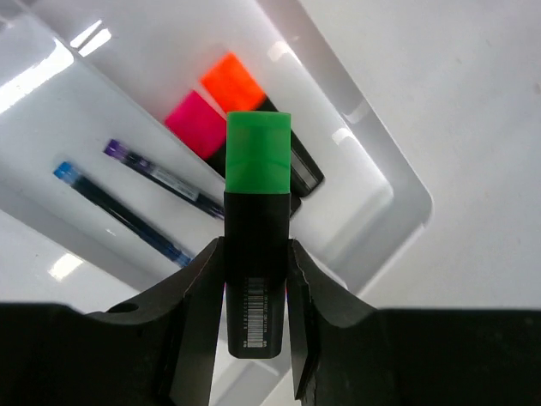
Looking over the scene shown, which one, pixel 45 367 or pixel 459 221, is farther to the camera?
pixel 459 221

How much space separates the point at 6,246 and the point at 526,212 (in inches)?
17.68

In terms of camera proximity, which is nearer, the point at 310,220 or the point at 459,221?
the point at 310,220

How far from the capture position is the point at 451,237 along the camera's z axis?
12.49 inches

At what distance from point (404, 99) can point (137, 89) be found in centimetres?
19.4

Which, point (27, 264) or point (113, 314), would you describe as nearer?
point (113, 314)

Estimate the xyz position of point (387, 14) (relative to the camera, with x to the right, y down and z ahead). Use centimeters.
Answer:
(8.3, -13.4, 23.9)

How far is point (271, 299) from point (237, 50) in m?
0.151

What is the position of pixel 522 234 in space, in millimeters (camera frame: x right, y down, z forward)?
(270, 34, 355)

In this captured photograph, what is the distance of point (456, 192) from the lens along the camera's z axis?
306 millimetres

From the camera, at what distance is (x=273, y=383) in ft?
0.786

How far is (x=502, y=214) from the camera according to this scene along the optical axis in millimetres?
336

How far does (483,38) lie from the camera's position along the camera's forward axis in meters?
0.274

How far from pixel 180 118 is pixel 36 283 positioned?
0.130 m

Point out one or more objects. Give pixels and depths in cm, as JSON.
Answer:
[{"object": "pink highlighter", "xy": [195, 122], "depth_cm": 19.3}, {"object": "orange highlighter", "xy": [245, 84], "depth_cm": 20.1}, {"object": "green-capped black highlighter", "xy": [258, 169], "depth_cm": 12.7}]

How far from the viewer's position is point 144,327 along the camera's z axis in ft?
0.152

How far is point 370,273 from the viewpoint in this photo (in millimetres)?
242

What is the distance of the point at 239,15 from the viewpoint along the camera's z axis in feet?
0.666
